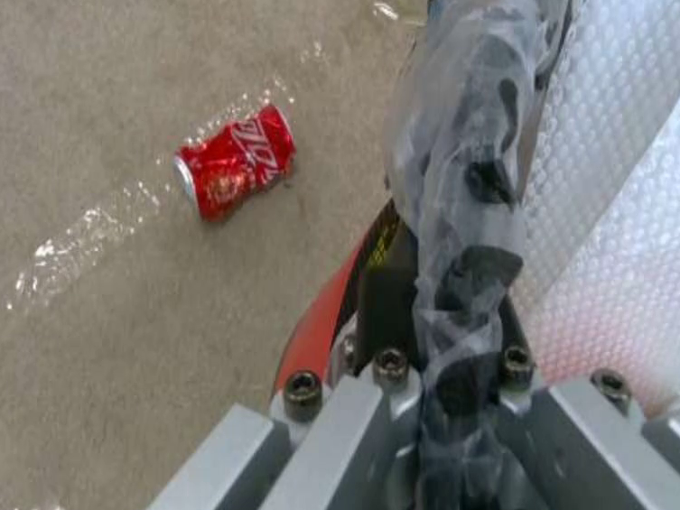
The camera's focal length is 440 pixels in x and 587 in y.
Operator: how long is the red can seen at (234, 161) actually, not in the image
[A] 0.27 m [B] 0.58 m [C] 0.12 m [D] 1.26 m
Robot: C
